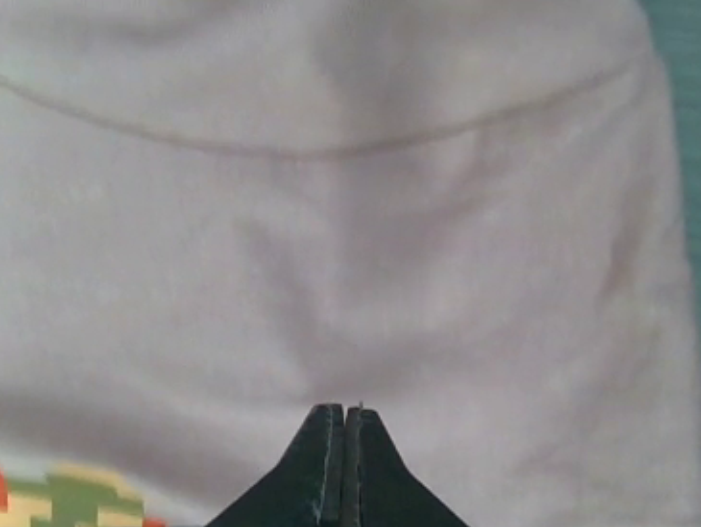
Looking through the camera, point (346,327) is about 193 millimeters away.
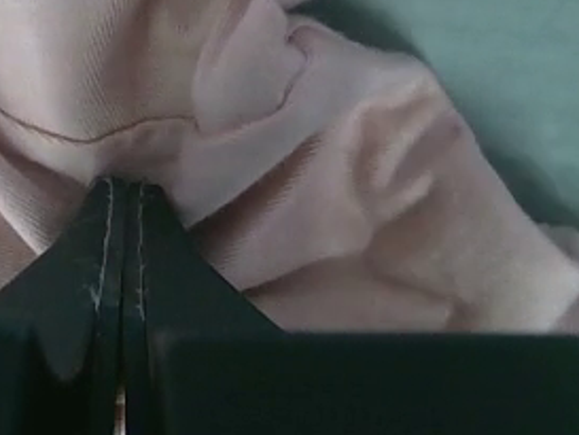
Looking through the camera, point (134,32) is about 134 millimeters away.
